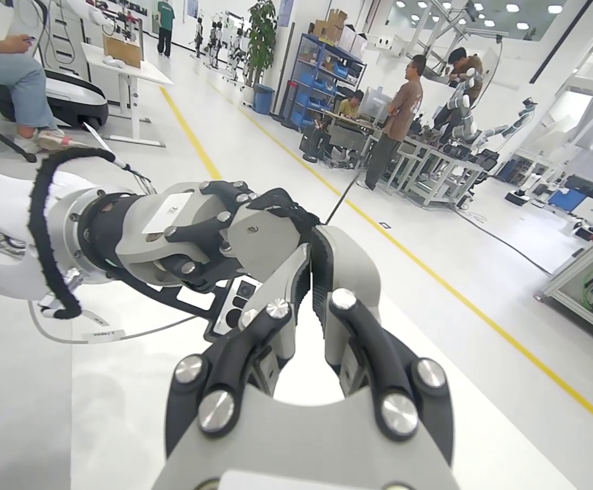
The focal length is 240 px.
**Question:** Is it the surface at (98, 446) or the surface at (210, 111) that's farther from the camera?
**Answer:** The surface at (210, 111)

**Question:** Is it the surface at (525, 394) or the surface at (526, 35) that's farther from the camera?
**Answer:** The surface at (526, 35)

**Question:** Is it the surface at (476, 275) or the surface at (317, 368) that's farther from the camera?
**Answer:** The surface at (476, 275)

